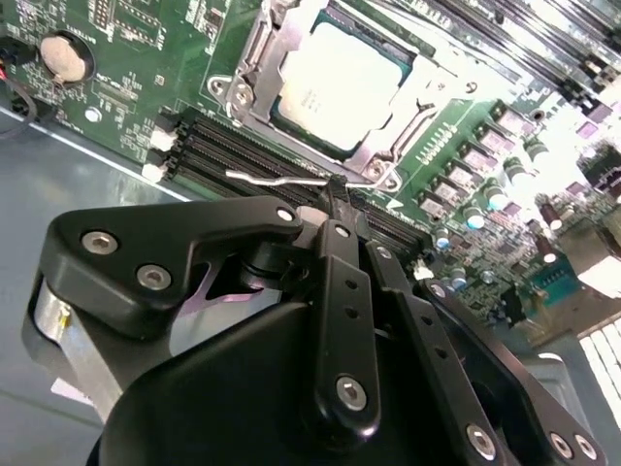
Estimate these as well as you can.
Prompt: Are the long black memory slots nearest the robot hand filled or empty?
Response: They look empty.

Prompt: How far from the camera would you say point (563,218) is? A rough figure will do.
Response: From the look of it, point (563,218) is 188 millimeters from the camera.

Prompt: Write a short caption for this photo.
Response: Black robotic hand working over a computer motherboard

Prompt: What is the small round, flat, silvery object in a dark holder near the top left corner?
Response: A coin cell battery

